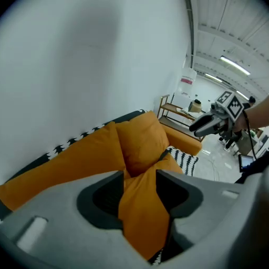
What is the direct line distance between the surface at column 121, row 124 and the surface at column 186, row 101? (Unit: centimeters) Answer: The distance is about 133.3 centimeters.
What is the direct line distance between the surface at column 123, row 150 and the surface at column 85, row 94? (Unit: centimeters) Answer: The distance is about 32.1 centimeters.
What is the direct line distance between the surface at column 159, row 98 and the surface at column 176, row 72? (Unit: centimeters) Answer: The distance is about 86.7 centimeters.
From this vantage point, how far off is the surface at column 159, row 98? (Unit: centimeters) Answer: Its depth is about 101.3 centimeters.
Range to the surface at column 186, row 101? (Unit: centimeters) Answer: 116.1 centimeters from the camera.
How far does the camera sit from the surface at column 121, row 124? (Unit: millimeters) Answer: 423 millimeters from the camera.
